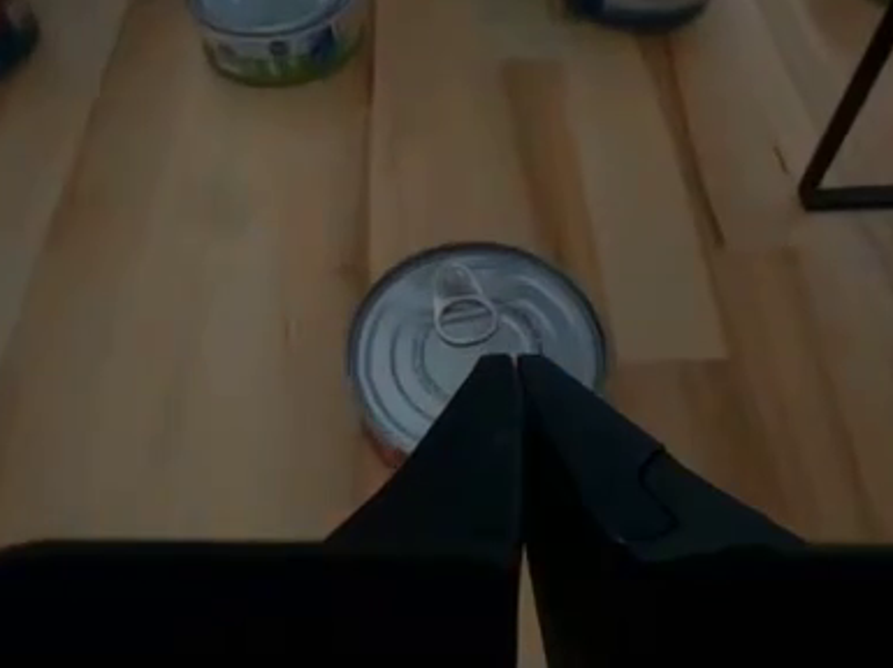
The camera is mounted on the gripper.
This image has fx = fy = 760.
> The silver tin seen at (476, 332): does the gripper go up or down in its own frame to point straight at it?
down
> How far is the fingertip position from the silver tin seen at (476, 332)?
13.7 cm
